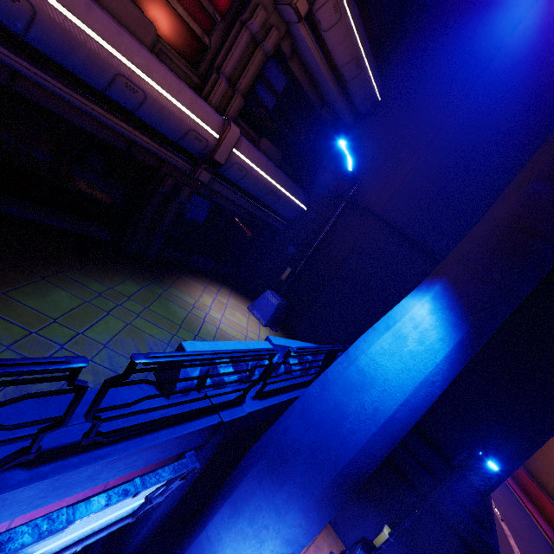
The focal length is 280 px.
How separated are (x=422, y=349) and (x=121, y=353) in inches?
208

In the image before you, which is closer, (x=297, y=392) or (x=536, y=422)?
(x=297, y=392)

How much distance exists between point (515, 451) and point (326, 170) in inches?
424

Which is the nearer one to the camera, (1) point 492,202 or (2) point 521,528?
(1) point 492,202

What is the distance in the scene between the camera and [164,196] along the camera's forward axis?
8.14m

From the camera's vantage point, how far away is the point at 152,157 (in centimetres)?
732

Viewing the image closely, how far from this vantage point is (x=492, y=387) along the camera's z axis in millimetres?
8281

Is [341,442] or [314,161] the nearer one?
[341,442]

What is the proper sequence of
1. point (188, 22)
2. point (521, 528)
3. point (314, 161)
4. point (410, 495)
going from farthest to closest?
point (521, 528) > point (314, 161) > point (410, 495) > point (188, 22)

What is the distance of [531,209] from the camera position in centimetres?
547

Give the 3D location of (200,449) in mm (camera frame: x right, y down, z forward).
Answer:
(-1274, 2871, 4605)

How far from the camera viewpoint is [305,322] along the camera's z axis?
1041cm

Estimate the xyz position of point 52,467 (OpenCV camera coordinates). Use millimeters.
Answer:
(-2164, 1830, 2668)

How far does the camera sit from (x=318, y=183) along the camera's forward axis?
11.2m

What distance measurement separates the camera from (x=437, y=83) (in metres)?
9.19

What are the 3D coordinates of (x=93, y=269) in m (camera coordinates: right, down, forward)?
(-4.34, -0.17, 6.53)

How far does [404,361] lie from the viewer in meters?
4.73

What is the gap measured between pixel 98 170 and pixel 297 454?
7797 mm

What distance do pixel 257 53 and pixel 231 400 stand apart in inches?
336

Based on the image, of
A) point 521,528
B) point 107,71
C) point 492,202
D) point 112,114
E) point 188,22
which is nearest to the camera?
point 107,71

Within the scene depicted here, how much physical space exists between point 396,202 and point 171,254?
7.86 meters

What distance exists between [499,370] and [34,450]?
10.6 metres

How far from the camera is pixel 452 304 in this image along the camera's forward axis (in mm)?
5344
